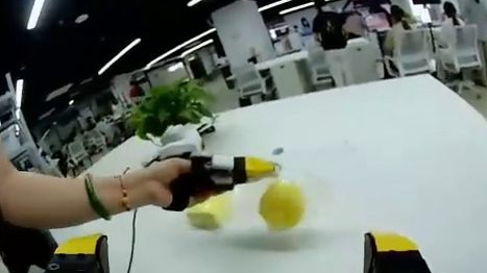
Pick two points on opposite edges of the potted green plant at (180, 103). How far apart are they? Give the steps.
Actual size ≈ 36.6 cm
Edge pixels: (129, 122), (209, 93)
Size in pixels = √((209 − 129)² + (122 − 93)²) = 85 px
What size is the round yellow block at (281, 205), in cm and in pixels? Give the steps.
Actual size ≈ 7.3 cm
Edge pixels: (259, 205), (305, 205)
Size in pixels = 305 − 259 = 46 px
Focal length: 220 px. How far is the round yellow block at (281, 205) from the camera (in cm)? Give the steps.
Depth = focal length × actual size ÷ size in pixels = 220 × 7.3 ÷ 46 = 34.9 cm
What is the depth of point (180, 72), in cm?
570.5
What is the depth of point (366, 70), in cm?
255.4
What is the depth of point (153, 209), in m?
0.623
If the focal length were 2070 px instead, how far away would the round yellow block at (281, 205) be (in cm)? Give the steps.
Depth = focal length × actual size ÷ size in pixels = 2070 × 7.3 ÷ 46 = 328.5 cm
